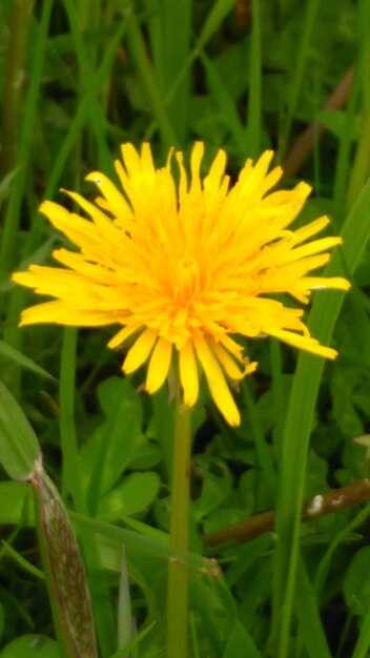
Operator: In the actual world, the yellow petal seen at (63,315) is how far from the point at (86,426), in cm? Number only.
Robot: 7.6
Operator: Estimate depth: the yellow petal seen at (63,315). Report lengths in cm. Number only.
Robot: 19.3
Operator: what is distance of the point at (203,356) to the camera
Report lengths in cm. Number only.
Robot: 19.1
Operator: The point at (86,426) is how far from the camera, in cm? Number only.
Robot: 26.6
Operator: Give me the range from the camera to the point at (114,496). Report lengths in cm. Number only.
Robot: 23.5
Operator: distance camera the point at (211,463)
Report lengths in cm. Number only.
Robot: 26.2
